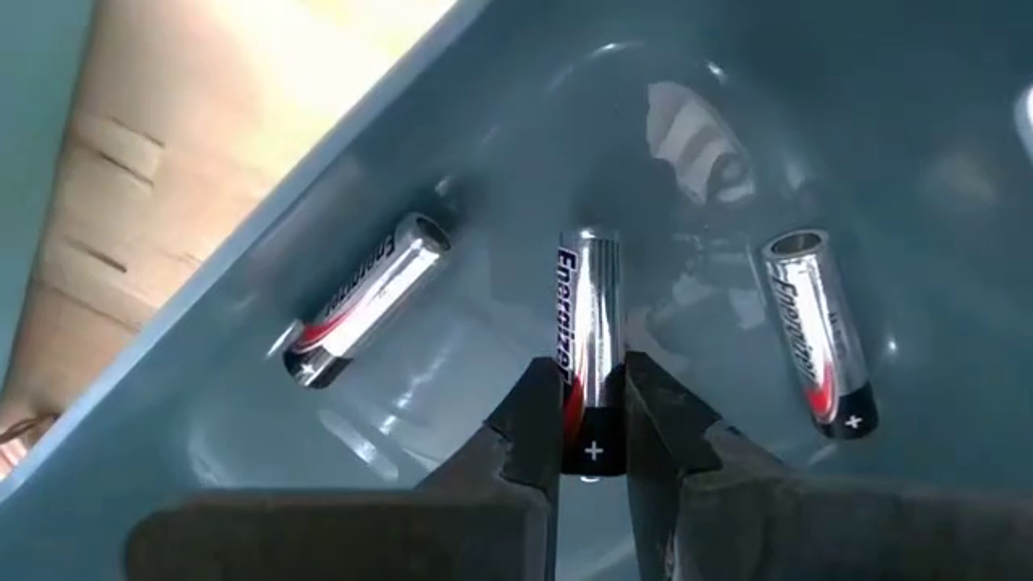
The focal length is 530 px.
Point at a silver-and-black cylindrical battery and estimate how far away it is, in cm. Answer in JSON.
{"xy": [589, 315], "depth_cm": 9.7}
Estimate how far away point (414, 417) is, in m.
0.140
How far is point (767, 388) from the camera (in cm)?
12.8
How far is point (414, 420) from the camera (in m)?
0.141
